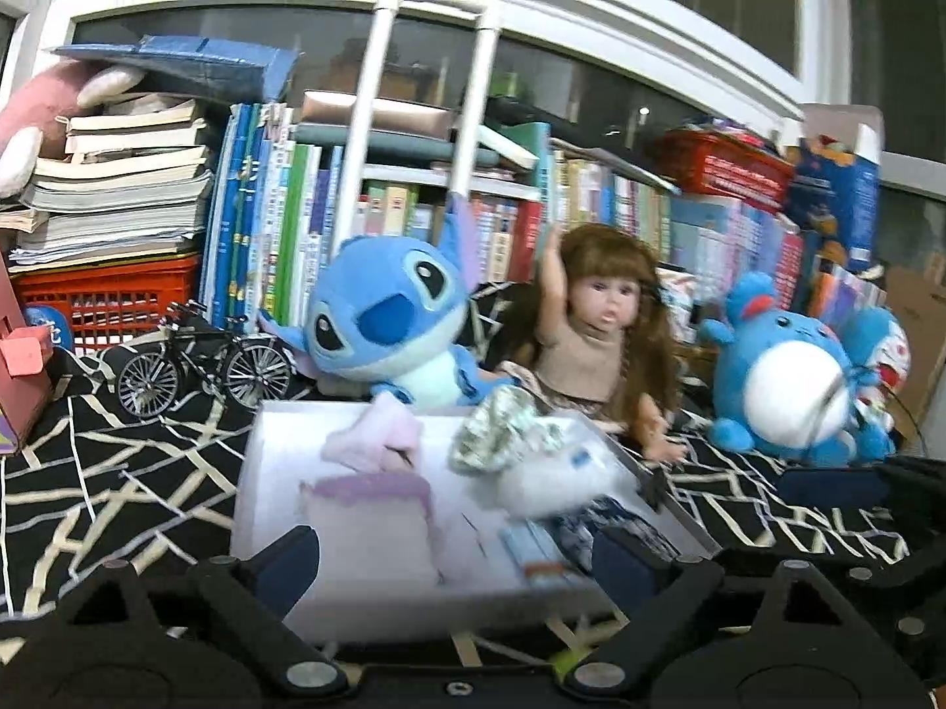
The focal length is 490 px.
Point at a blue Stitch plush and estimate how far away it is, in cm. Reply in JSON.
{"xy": [390, 303], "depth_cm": 38.3}
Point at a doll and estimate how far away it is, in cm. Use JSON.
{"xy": [584, 339], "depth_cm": 49.4}
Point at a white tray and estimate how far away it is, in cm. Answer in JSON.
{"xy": [481, 591], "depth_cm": 23.3}
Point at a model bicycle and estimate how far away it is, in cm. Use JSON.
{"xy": [244, 371], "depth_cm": 44.2}
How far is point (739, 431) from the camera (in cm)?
52.8
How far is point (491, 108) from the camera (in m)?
0.525
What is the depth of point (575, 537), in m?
0.299
